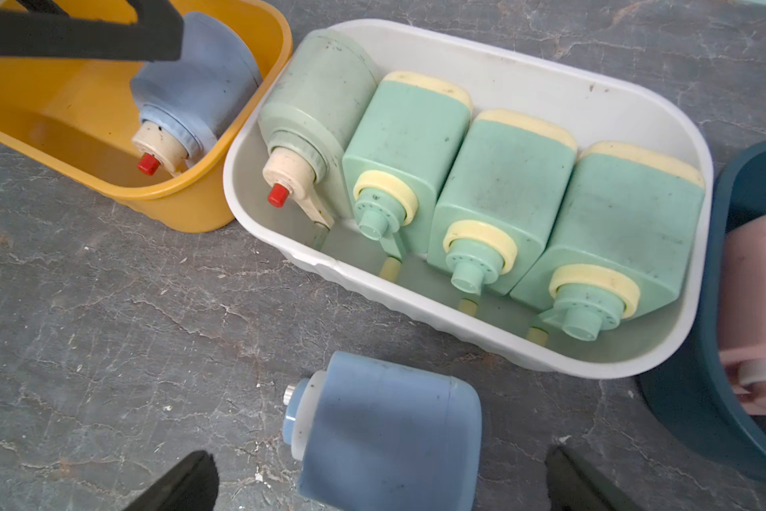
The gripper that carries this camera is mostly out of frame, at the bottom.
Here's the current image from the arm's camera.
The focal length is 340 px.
Q: Which way and how far, on each of its three axes, should the hand travel to reach the dark teal tub at (761, 157)?
A: Right by 20.5 centimetres, up by 6.5 centimetres and forward by 12.8 centimetres.
